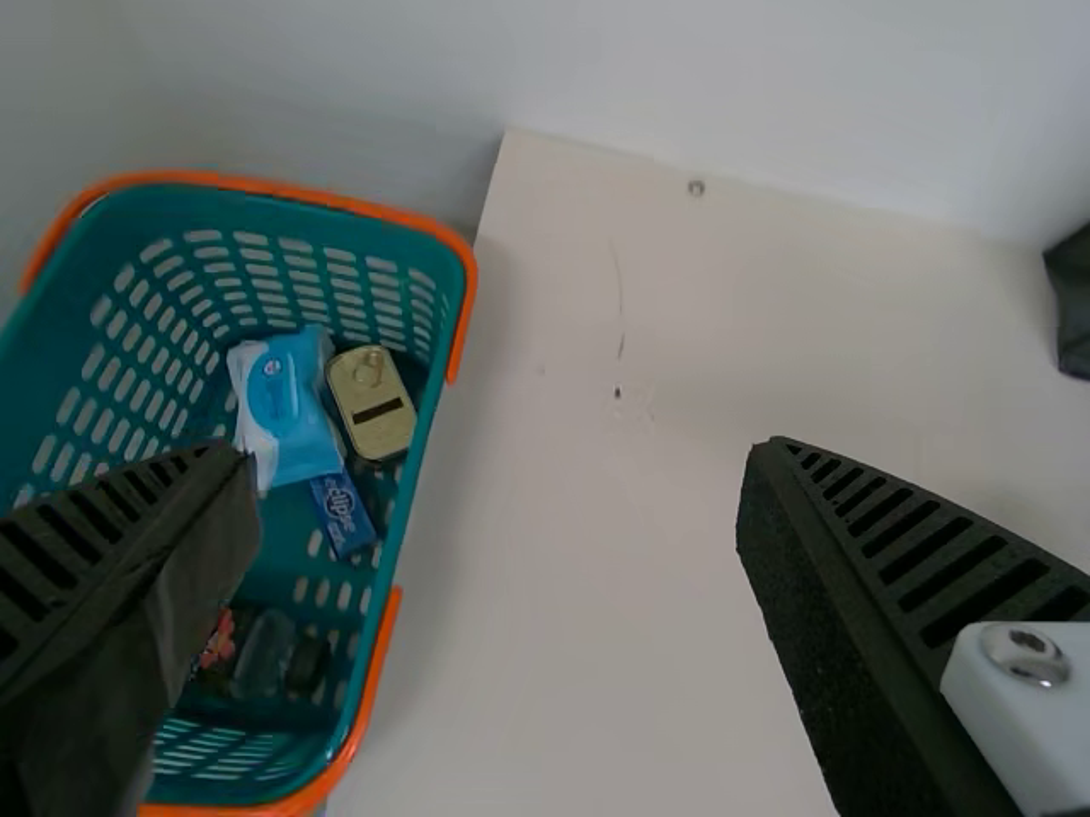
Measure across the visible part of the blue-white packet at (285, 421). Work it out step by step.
Physical size ≈ 12.9 cm
Edges: (276, 335), (292, 483)
Apparent size = √((292 − 276)² + (483 − 335)²) = 149 px
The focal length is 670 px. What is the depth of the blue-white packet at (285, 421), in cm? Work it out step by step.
Depth = focal length × physical size ÷ apparent size = 670 × 12.9 ÷ 149 = 58.0 cm
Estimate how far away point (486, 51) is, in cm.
50.8
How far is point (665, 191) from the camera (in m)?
0.565
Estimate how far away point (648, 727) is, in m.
0.400
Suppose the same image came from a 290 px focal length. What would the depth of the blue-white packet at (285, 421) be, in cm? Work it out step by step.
Depth = focal length × physical size ÷ apparent size = 290 × 12.9 ÷ 149 = 25.1 cm
